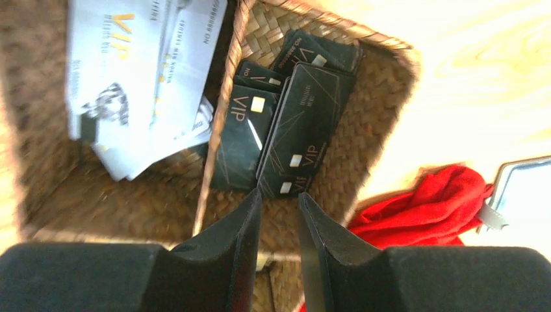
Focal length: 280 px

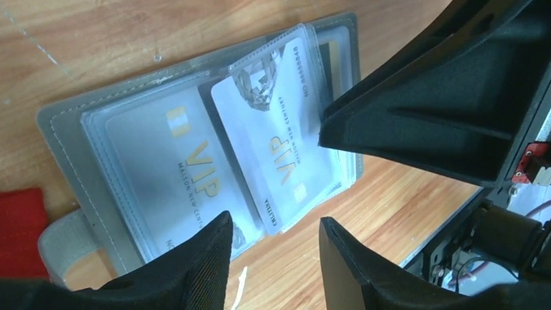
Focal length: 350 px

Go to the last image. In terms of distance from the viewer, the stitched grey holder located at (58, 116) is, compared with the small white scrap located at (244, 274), closer.
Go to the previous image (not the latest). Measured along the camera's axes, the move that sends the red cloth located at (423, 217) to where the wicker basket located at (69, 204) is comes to 27.3 cm left, 2.8 cm up and 9.4 cm back.
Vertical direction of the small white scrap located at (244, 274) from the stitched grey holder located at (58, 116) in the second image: down
